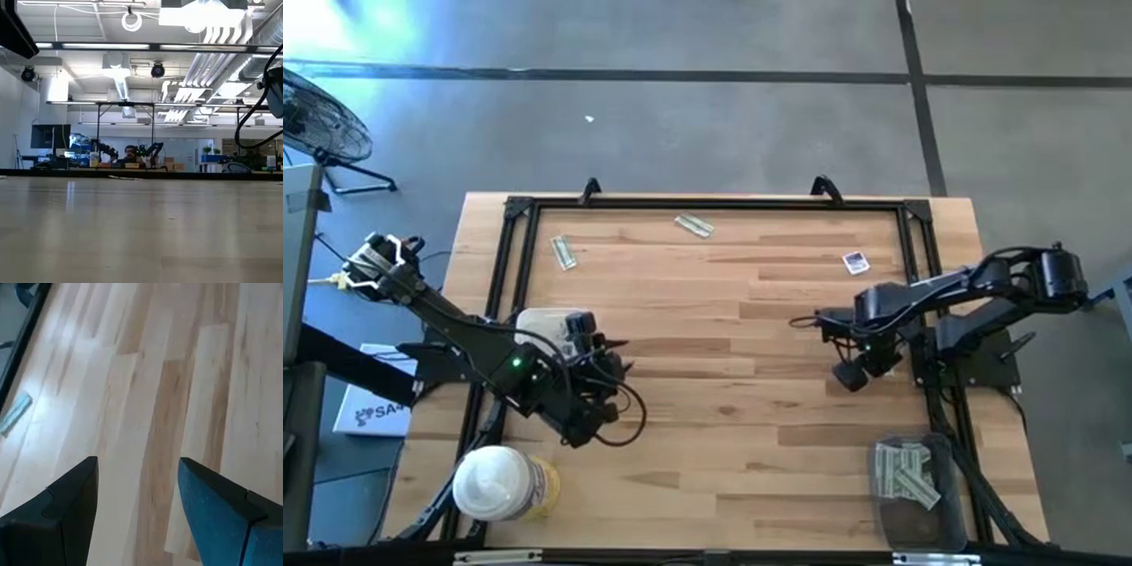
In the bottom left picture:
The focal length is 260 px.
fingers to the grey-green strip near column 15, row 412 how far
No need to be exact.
Approx. 41 centimetres.

